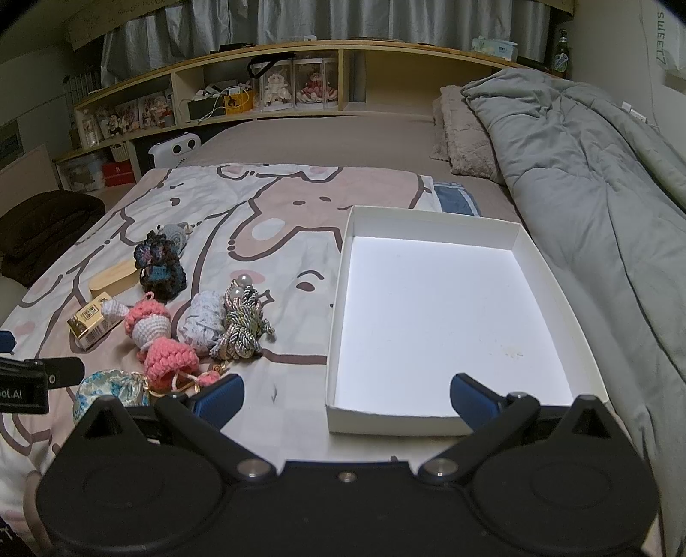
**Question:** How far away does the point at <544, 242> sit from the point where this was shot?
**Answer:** 18.8 in

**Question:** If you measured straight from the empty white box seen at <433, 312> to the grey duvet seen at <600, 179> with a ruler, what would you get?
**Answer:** 19.7 in

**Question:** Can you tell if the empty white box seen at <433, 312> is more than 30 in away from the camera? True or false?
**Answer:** False

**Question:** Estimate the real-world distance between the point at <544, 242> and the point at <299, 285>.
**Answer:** 16.5 in

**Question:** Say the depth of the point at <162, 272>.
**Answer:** 14.0 in

